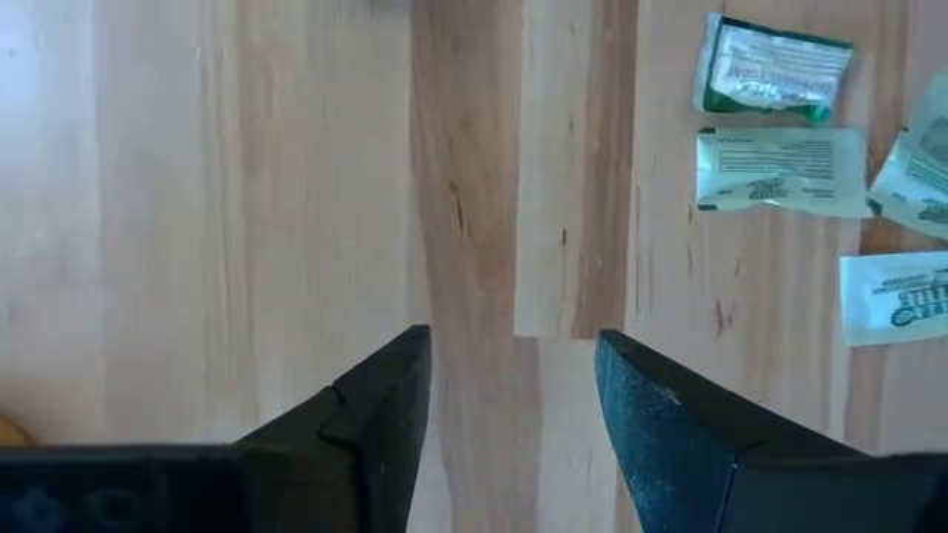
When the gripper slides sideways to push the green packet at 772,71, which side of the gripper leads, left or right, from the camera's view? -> right
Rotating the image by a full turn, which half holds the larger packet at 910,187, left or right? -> right
